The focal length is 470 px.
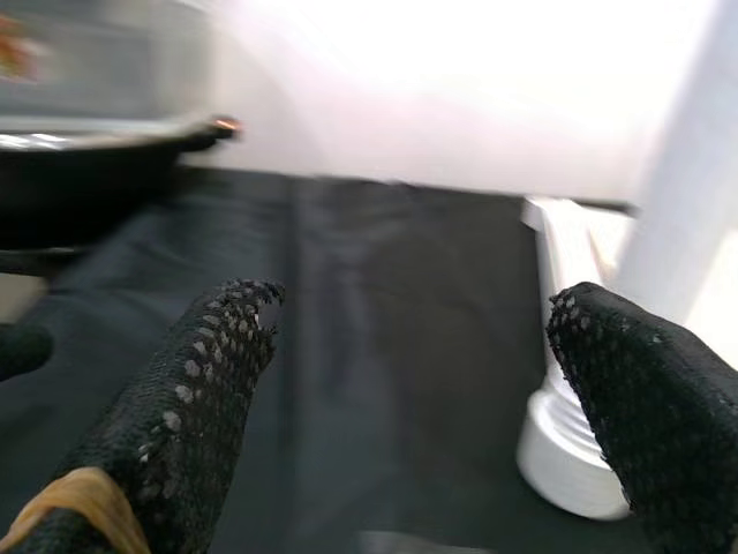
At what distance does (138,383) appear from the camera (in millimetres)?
63

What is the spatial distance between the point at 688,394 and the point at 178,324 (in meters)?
0.075

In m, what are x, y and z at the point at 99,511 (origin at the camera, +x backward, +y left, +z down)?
(-0.054, 0.032, 0.028)

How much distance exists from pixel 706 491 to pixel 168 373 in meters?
0.073

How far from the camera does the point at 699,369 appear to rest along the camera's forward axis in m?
0.064

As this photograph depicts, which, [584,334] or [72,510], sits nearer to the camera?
[72,510]

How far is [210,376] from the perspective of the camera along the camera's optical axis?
0.070 m

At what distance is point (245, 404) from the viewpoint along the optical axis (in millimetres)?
81

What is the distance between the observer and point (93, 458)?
0.055m

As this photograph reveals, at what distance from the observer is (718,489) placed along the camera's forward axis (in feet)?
0.201

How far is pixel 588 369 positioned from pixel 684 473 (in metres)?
0.023

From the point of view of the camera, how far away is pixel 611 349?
0.078m

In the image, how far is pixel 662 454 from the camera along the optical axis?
6.7 centimetres

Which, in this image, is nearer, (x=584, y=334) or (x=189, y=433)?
(x=189, y=433)

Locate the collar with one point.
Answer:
(570,449)

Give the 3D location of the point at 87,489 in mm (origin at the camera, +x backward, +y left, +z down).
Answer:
(-54, 33, 25)

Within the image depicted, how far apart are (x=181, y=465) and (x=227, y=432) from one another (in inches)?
0.49
